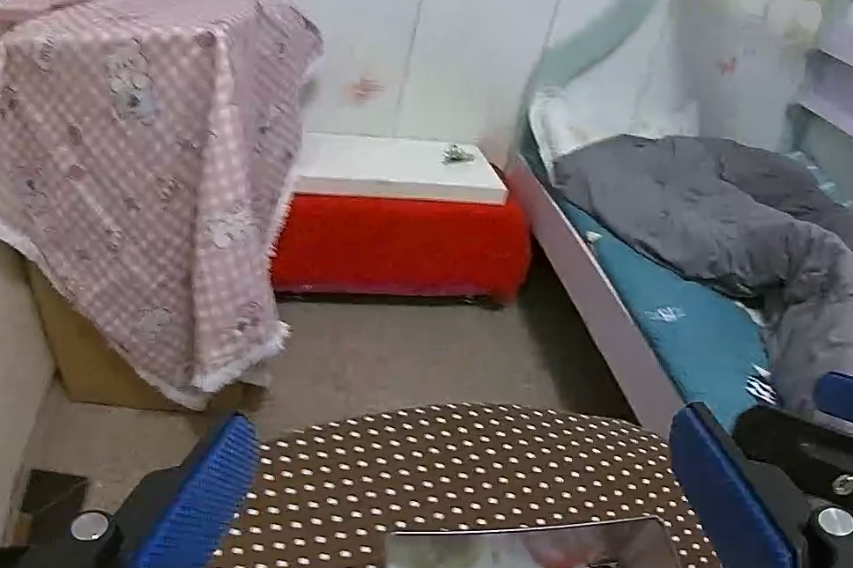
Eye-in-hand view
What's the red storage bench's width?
0.625 meters
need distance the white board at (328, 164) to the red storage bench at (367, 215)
0.188 meters
